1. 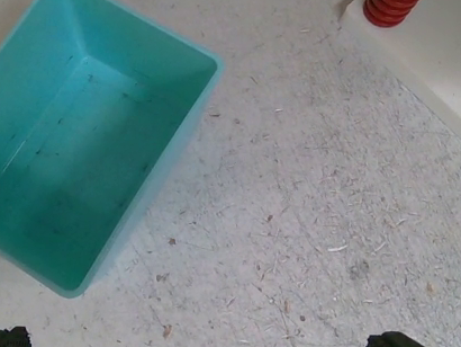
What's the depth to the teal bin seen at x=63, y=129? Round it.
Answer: 29 cm
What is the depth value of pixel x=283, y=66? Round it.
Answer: 32 cm
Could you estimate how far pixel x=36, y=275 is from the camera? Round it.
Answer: 19 cm
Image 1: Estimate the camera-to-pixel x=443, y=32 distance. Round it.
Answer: 32 cm
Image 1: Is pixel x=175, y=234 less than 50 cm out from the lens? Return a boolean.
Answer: true
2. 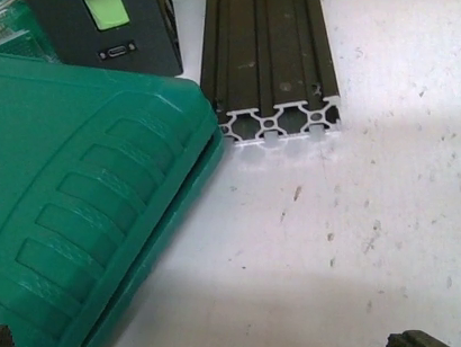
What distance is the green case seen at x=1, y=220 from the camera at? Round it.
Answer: 14 cm
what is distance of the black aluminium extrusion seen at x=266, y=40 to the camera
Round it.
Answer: 22 cm
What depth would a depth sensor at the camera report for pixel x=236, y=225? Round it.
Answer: 17 cm
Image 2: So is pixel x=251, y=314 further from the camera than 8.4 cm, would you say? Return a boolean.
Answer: true
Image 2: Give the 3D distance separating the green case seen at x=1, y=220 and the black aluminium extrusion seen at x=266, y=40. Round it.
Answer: 14 cm
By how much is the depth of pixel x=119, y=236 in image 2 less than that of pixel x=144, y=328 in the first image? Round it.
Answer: 12 cm
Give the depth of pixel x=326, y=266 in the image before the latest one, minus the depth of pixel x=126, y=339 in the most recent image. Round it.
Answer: 13 cm
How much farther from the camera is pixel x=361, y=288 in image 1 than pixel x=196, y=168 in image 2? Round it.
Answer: 11 cm
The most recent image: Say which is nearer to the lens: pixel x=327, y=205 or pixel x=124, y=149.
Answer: pixel x=124, y=149
